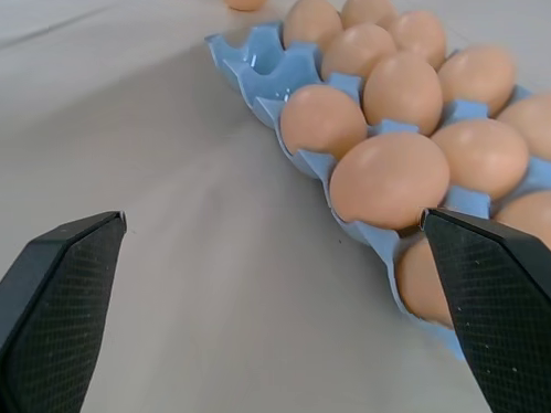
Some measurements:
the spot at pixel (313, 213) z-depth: 8.8 in
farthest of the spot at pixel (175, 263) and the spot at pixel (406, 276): the spot at pixel (175, 263)
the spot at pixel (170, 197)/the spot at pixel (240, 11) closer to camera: the spot at pixel (170, 197)
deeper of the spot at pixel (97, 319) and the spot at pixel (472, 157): the spot at pixel (472, 157)
